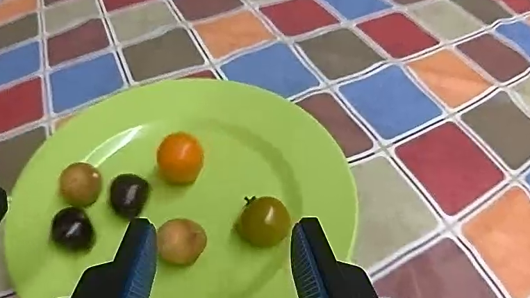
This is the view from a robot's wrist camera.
Q1. Moving the green fruit at [265, 219] toward the small orange at [180, 154]: is that a move to the left or to the right in this view?
A1. left

Q2. The green fruit at [265, 219] is the goal: which vertical direction on screen gets the small orange at [180, 154] there?
A2. down

Q3. Can you confirm whether the small orange at [180, 154] is narrower than 7.4 centimeters? (Y/N)
A3. Y

